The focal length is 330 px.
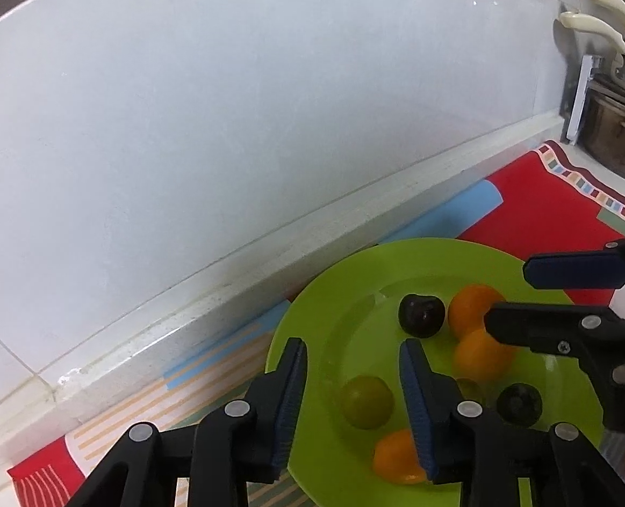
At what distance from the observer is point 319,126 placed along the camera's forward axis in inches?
7.68

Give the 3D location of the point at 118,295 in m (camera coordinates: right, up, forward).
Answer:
(-0.118, -0.024, 0.173)

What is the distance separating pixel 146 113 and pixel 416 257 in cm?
20.7

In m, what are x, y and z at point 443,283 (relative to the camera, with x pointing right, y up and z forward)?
(0.096, -0.022, 0.230)

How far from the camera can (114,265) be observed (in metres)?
0.16

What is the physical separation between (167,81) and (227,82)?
1.24 inches

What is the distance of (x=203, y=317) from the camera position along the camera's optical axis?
0.20m

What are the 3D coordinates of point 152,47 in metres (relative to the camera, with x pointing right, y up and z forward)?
(-0.076, 0.094, 0.117)

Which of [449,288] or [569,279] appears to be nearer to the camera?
[569,279]

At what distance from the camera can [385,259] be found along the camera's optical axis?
0.24 m

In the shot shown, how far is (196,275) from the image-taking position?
0.660ft

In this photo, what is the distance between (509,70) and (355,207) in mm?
243

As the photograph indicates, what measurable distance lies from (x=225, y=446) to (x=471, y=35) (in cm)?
31.7

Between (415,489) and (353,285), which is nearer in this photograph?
(415,489)

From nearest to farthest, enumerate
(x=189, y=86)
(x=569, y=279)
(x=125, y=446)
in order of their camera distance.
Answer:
(x=125, y=446)
(x=569, y=279)
(x=189, y=86)

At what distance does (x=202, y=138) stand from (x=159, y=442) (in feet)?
0.46

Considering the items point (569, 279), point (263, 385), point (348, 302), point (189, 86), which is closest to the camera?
point (263, 385)

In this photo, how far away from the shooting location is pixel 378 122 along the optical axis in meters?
0.22

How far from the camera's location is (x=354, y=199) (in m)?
0.24

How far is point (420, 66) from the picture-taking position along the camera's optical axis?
0.21 metres

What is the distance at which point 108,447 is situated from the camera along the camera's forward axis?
16.4 centimetres

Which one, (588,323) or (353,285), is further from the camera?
(353,285)

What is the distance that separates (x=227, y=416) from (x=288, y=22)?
0.18 metres
